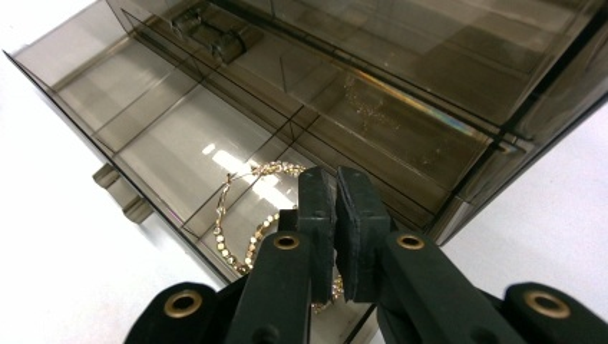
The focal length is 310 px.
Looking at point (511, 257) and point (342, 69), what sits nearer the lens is point (342, 69).
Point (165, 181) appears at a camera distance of 15.4 cm.
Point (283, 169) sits 15.1 cm from the camera.
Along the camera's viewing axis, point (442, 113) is 7.7 cm out.
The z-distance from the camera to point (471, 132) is 7.5 cm.
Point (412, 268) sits 6.0 cm from the camera.
